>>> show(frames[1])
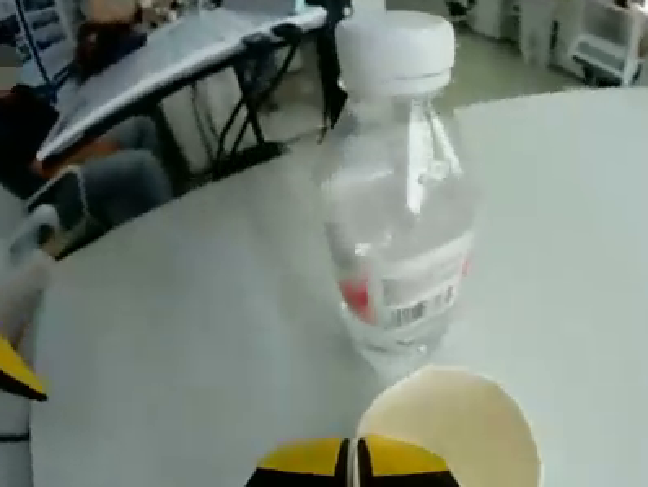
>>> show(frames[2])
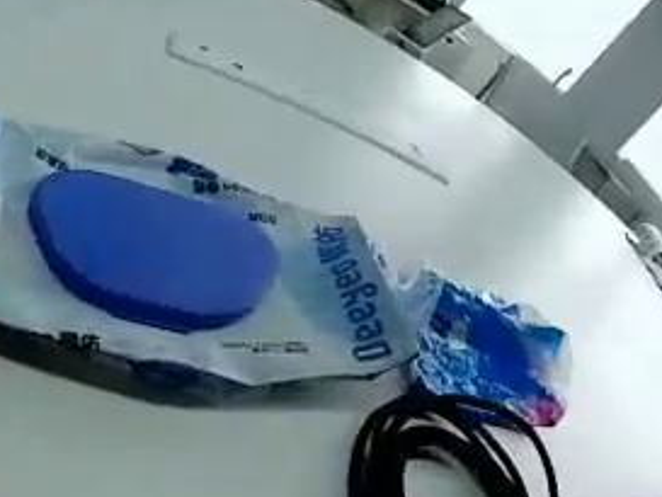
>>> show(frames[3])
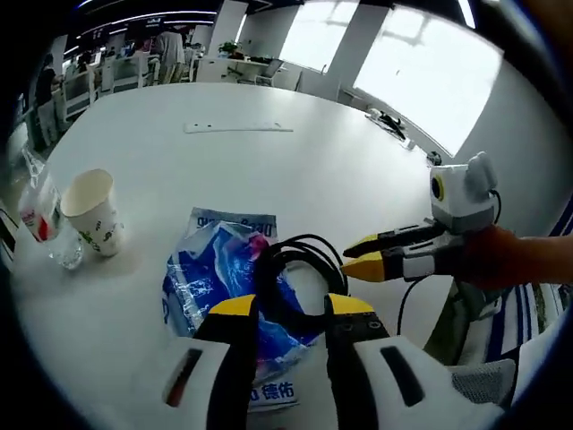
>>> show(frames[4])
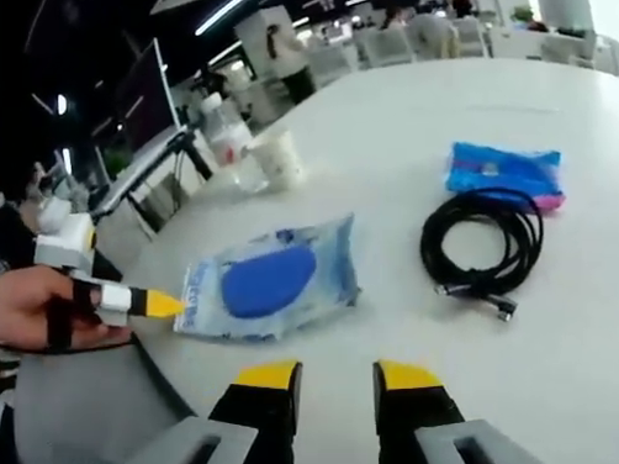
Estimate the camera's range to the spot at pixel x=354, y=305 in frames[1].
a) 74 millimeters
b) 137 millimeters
b
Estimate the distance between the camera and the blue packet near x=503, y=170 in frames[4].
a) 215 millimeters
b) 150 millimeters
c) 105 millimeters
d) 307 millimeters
a
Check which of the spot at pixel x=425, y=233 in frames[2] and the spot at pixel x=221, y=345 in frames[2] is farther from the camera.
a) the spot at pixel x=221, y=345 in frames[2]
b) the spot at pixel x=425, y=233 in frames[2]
b
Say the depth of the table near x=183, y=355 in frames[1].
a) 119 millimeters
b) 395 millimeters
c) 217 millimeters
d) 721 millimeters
c
